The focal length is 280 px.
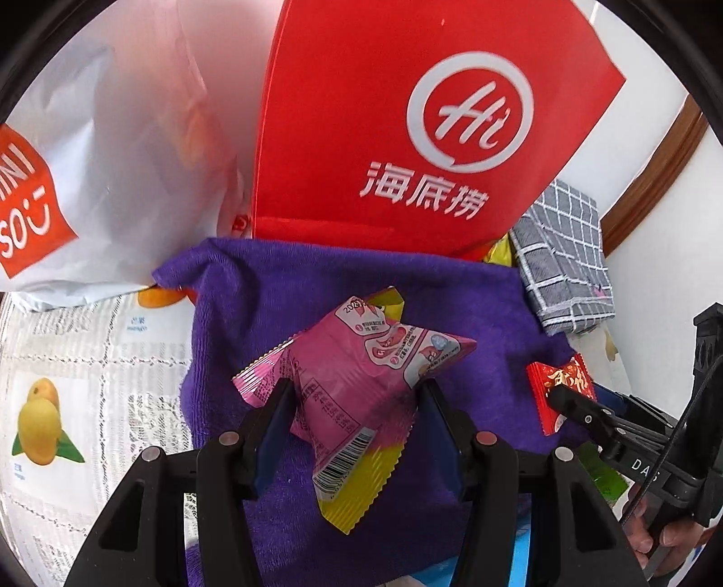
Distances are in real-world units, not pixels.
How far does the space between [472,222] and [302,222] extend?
0.433 feet

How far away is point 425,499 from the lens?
147mm

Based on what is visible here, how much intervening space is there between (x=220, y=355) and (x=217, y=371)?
1.1 centimetres

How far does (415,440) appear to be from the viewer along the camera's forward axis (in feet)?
0.54

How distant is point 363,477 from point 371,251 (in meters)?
0.15

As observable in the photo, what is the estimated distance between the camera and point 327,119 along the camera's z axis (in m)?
0.11

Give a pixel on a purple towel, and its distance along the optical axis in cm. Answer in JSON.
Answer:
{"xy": [289, 289], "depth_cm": 18.9}

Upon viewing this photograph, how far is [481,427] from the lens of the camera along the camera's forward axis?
0.613 feet

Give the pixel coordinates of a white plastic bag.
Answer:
(113,158)

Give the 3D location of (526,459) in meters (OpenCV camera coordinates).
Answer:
(0.050, 0.043, 0.063)

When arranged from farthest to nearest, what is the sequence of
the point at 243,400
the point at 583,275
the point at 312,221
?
1. the point at 583,275
2. the point at 312,221
3. the point at 243,400

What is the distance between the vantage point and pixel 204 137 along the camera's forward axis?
0.402 feet

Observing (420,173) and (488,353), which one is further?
(488,353)

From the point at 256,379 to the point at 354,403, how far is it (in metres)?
0.06

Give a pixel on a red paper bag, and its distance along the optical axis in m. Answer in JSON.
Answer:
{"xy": [407, 136], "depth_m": 0.129}

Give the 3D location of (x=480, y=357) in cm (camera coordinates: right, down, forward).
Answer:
(10.6, 3.8, 22.1)

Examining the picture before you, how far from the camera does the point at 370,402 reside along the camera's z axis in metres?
0.10

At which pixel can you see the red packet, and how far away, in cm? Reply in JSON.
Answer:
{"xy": [558, 384], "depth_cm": 14.8}

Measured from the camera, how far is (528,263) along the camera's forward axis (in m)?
0.24

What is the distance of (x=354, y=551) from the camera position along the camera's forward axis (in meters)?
0.12
